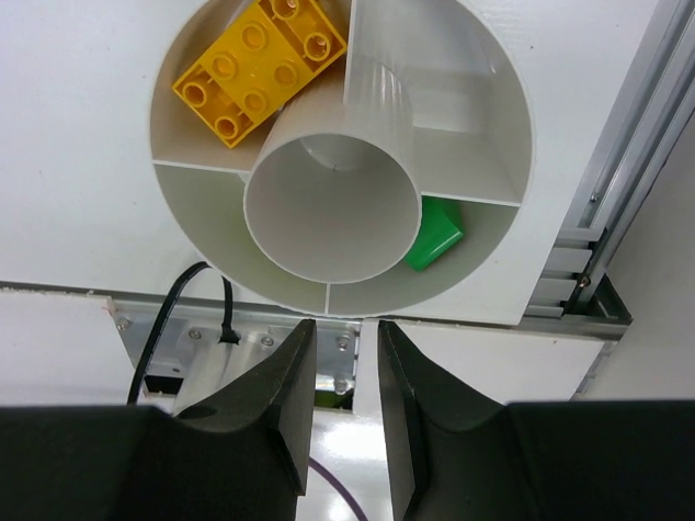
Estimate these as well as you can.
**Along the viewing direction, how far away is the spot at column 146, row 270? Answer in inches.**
13.1 inches

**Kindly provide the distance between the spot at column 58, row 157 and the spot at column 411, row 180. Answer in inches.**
9.9 inches

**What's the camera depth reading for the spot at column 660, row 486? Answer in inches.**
1.2 inches

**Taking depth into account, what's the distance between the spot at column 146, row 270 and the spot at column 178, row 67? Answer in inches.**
8.4 inches

